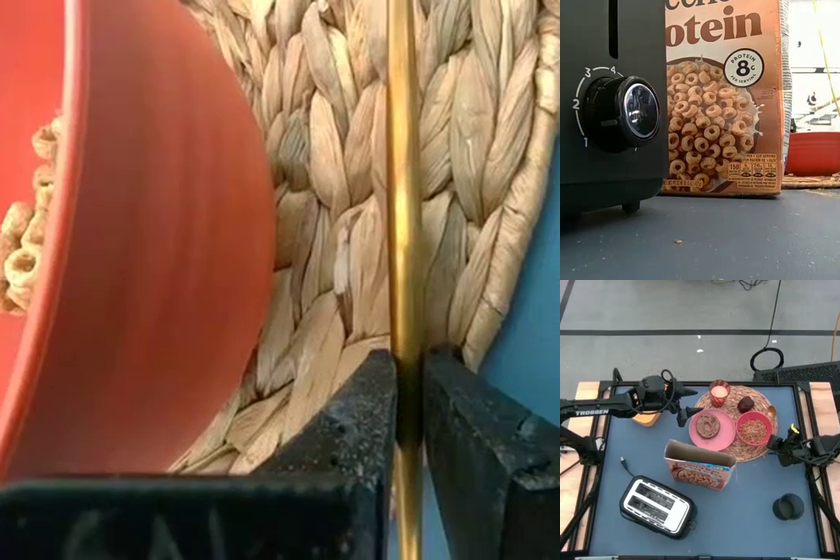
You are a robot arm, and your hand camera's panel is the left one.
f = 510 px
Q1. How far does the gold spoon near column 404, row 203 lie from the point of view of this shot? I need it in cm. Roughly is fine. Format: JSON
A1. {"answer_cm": 9}

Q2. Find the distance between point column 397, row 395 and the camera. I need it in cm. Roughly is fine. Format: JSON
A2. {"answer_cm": 9}

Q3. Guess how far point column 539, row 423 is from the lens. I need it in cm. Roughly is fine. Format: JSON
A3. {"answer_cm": 6}

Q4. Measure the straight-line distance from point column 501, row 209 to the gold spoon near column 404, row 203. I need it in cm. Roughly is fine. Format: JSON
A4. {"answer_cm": 2}

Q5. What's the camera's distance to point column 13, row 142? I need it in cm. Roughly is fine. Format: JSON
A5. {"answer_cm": 16}

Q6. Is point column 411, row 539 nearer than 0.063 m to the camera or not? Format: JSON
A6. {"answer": false}

